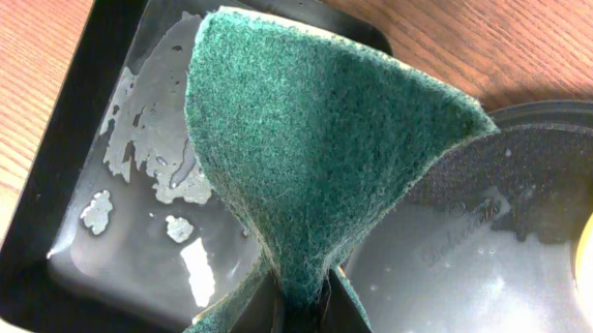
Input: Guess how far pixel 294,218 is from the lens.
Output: Estimated at 79 millimetres.
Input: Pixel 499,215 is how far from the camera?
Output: Maybe 260 millimetres.
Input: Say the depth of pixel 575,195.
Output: Roughly 260 millimetres from the viewpoint.
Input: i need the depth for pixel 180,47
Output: Close to 247 millimetres.
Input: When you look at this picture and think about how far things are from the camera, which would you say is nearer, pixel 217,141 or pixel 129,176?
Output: Pixel 217,141 is nearer the lens.
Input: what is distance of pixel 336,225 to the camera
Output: Around 79 millimetres.
